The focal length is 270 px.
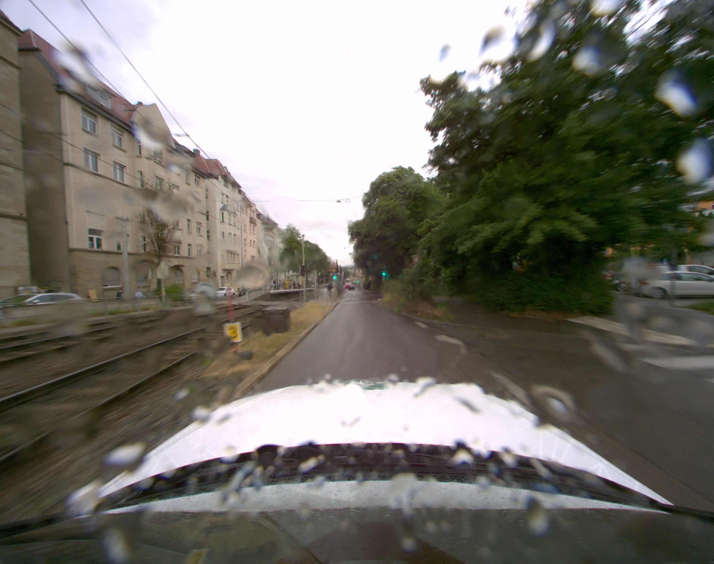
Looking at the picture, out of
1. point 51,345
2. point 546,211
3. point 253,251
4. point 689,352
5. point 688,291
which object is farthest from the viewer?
point 253,251

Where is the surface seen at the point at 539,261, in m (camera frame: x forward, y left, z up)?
(9.45, -6.27, 0.66)

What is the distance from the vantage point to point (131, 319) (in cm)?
1300

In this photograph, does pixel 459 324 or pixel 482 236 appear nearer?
pixel 482 236

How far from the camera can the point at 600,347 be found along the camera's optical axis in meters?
5.57

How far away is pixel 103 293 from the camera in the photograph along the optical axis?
23665 millimetres

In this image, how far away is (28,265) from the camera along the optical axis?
723 inches

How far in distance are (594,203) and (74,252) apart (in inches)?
1277

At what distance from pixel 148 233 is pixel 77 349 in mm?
23249

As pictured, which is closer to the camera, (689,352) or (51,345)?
(689,352)

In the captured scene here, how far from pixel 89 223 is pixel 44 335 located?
785 inches

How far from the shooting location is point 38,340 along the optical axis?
8449 mm

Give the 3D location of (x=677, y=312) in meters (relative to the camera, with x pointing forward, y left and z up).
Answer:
(8.63, -10.19, -1.02)

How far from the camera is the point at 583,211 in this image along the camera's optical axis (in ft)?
23.1

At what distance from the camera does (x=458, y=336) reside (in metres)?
7.59

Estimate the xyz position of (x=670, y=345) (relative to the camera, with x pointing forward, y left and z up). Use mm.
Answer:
(5512, -6366, -1332)

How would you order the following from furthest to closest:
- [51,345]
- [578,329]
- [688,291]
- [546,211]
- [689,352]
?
[688,291] → [51,345] → [546,211] → [578,329] → [689,352]

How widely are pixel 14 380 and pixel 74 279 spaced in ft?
77.6

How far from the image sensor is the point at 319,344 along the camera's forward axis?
709cm

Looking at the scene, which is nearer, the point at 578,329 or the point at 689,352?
the point at 689,352

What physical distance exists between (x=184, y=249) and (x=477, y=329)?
1437 inches

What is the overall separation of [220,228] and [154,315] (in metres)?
33.7

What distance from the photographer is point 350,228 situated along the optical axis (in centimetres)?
3446
